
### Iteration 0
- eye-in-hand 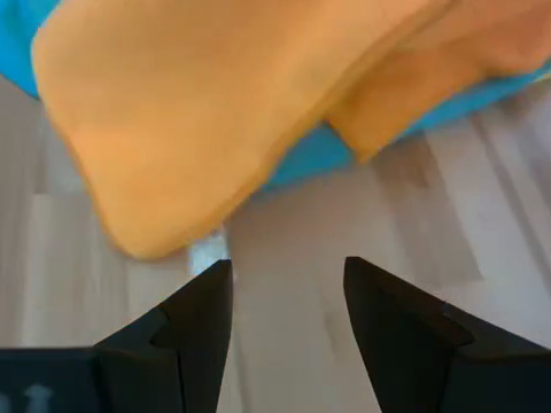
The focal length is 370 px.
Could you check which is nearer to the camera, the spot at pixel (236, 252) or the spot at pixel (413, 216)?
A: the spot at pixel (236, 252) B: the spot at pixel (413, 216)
A
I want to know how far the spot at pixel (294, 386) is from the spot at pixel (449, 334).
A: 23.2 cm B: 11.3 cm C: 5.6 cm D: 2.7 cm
B

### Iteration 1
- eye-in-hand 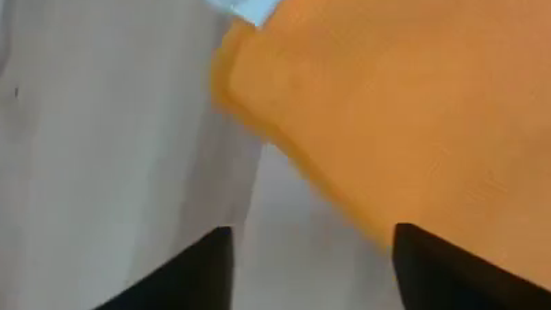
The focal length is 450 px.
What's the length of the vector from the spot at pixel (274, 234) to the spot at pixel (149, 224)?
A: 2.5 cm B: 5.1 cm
B
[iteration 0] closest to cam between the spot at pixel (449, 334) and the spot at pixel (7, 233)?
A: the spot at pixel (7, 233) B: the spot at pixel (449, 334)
B

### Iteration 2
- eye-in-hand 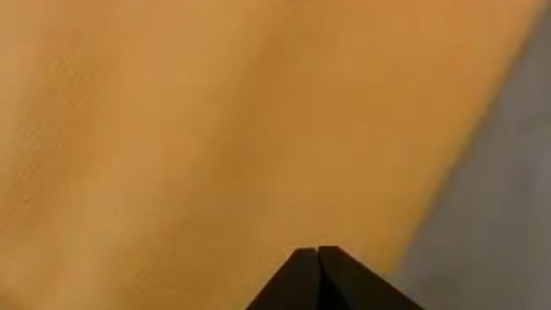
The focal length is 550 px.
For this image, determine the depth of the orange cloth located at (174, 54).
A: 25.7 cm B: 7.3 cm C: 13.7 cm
C

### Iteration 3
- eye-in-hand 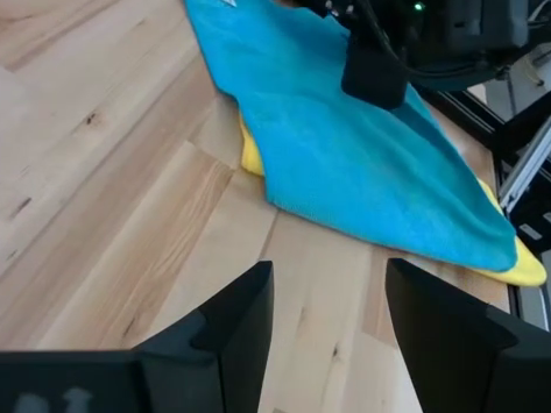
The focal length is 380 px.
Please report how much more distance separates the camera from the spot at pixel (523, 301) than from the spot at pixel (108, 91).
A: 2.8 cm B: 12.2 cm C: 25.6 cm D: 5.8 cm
B
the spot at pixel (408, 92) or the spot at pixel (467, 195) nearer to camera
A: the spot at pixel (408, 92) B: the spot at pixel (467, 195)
B
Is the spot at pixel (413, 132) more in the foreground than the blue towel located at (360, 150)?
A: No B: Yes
A
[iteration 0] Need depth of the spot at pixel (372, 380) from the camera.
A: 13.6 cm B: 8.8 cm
B
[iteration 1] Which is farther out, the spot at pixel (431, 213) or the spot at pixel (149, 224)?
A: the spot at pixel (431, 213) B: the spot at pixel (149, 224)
B
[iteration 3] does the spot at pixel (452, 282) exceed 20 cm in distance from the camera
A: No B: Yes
B
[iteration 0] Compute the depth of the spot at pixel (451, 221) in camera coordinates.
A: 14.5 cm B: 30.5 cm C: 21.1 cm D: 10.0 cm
C
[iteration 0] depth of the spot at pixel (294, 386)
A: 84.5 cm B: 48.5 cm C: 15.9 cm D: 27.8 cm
C
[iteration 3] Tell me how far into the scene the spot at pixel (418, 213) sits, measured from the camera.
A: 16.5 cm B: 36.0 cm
B
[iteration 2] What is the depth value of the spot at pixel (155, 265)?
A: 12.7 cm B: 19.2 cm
A
